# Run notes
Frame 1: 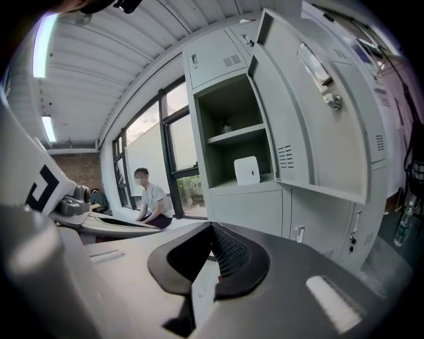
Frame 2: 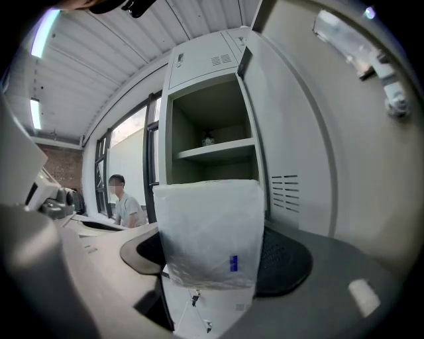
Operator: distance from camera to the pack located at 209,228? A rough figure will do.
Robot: 7 cm
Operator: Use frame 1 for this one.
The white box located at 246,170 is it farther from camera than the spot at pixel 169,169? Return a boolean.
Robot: False
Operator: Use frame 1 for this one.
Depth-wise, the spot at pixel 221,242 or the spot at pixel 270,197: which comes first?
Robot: The spot at pixel 221,242
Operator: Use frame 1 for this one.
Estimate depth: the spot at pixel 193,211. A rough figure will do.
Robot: 135 cm
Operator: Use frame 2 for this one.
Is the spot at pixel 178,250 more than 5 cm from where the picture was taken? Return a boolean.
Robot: True
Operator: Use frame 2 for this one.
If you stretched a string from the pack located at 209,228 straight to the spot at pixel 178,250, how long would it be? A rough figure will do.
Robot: 3 cm
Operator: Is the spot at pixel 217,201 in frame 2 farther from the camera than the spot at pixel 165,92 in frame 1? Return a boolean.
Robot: False
